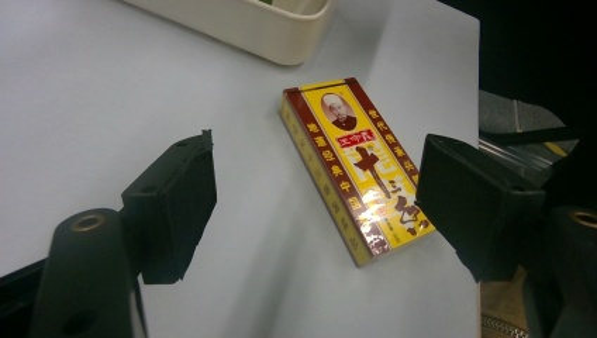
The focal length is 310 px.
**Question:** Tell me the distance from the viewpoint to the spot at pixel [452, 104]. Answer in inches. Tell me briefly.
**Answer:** 10.7 inches or so.

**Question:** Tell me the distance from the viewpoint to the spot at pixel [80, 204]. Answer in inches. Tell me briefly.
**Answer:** 6.3 inches or so.

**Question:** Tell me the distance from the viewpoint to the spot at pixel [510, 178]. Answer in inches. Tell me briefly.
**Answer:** 3.0 inches or so.

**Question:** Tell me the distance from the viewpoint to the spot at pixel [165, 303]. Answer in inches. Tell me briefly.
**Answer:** 5.7 inches or so.

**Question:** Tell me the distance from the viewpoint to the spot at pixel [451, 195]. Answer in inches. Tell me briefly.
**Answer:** 3.6 inches or so.

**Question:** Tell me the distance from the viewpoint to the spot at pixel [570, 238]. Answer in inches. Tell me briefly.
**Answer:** 2.4 inches or so.

